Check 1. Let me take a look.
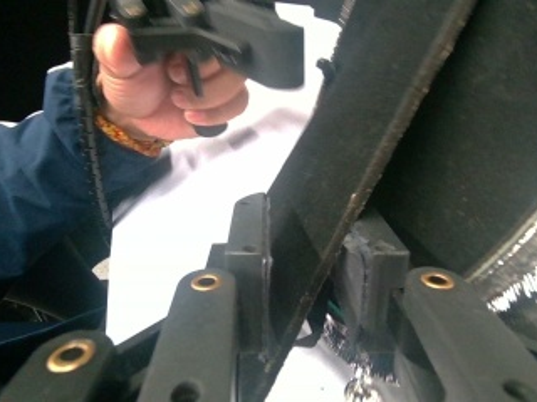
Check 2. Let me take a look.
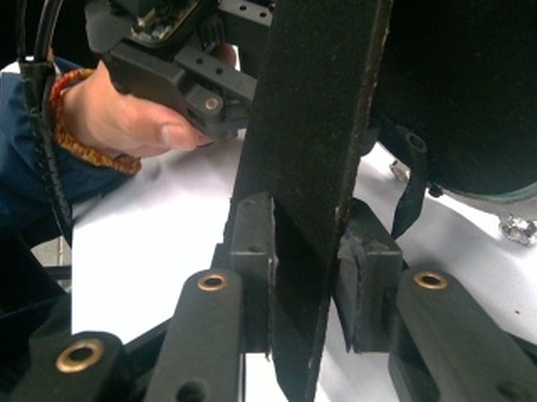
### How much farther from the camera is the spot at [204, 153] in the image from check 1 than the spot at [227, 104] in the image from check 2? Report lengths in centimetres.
13.5

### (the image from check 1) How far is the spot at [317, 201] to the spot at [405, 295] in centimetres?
3.2

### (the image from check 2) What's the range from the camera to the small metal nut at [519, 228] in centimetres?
13.9

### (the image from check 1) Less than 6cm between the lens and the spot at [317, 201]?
Nope.

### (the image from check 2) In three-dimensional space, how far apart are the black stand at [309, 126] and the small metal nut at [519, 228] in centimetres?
10.5

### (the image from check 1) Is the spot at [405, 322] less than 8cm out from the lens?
Yep.

